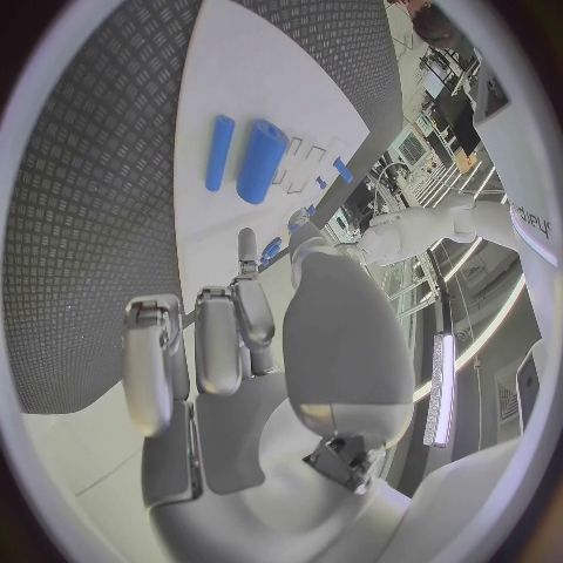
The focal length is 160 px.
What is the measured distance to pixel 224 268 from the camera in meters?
0.31

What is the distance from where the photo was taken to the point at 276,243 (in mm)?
401

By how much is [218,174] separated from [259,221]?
0.508ft

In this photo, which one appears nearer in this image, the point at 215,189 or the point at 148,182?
the point at 148,182

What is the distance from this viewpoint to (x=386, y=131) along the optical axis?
0.33 metres

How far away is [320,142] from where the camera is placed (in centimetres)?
19.5

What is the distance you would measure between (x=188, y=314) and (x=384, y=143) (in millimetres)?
746

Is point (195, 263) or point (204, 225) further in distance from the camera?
point (195, 263)

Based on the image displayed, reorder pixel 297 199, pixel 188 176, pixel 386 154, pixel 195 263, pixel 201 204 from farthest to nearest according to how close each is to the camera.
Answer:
pixel 386 154
pixel 297 199
pixel 195 263
pixel 201 204
pixel 188 176

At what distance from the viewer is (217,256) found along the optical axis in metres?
0.25

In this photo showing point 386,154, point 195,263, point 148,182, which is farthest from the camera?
point 386,154

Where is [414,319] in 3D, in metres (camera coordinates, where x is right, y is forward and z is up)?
(2.027, 1.774, -0.454)

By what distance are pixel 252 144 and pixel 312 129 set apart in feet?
0.33

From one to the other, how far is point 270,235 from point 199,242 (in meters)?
0.19

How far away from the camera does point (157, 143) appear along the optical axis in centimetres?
7.5

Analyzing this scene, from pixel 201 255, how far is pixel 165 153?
0.14 meters

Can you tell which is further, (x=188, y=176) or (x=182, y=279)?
(x=182, y=279)

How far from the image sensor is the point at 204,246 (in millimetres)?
204

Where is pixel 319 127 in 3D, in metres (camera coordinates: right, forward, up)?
(0.057, 0.166, 0.161)

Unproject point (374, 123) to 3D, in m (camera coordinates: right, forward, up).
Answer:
(0.227, 0.254, 0.290)

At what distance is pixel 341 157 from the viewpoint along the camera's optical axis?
280 millimetres

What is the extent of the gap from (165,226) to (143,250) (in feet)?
0.10

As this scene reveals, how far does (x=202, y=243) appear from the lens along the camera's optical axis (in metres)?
0.20
